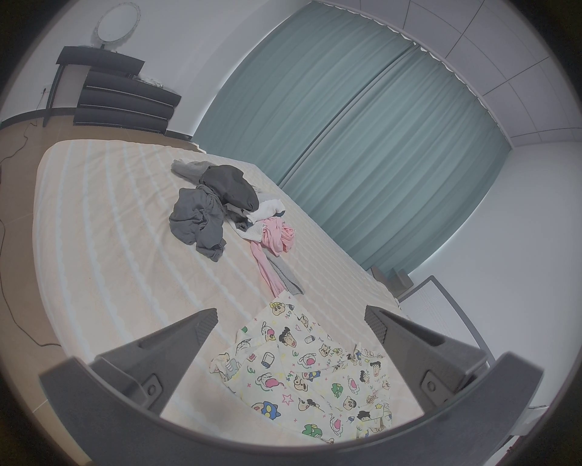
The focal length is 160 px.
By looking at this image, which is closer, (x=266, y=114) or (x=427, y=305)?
(x=427, y=305)

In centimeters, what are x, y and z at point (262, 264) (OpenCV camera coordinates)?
(-9.1, 10.0, 49.5)

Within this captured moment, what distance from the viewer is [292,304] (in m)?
0.440

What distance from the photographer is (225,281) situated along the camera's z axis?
37.8cm

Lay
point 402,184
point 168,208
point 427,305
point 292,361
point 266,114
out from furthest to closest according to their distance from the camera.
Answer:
point 266,114 > point 402,184 > point 427,305 > point 168,208 > point 292,361

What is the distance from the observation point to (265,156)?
161.5cm

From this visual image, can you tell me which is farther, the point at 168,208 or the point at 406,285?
the point at 406,285

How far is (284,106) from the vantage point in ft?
4.631

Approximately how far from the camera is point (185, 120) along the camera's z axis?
1.595 m

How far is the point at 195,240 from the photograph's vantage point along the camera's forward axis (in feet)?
1.254

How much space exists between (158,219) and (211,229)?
15.3cm

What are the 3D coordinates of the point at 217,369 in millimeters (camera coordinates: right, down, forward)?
(-131, 243, 208)

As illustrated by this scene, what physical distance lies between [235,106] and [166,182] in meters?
1.799

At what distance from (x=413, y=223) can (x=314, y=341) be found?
1597 millimetres

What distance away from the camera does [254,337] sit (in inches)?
11.25

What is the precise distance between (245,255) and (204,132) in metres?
2.222

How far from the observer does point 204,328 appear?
7.7 centimetres

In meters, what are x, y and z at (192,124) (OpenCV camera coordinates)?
(-1.392, -1.533, 1.720)

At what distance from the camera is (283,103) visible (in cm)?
140.5

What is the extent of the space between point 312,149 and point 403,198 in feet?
3.372

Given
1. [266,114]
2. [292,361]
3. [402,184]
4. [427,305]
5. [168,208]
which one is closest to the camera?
[292,361]

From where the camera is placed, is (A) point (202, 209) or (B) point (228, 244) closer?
(A) point (202, 209)

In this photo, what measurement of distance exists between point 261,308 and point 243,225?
297 mm
